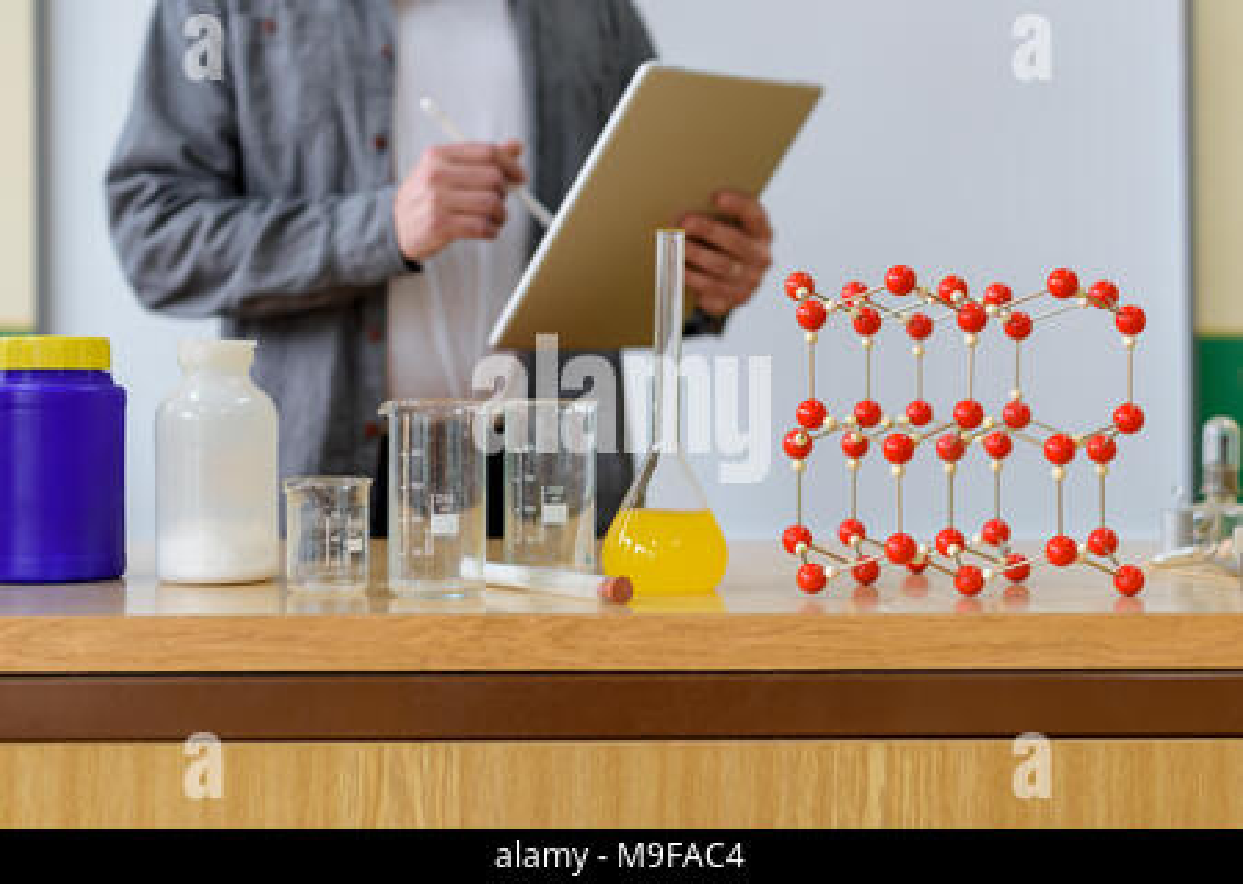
The bigger of the two, the small glass beaker @ 437,498 or the conical flask, is the conical flask.
The real-world width of the molecular model is close to 23cm.
A string stretched from the small glass beaker @ 437,498 to the molecular model @ 954,432 would measure 30cm.
